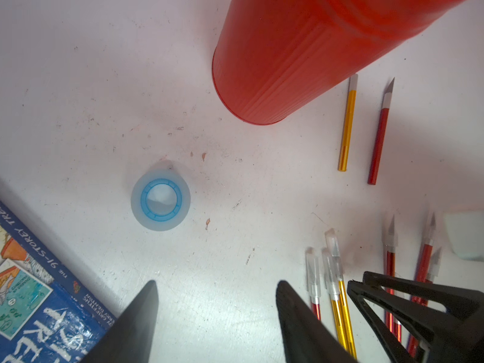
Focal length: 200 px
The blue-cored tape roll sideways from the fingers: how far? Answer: left by 5.3 cm
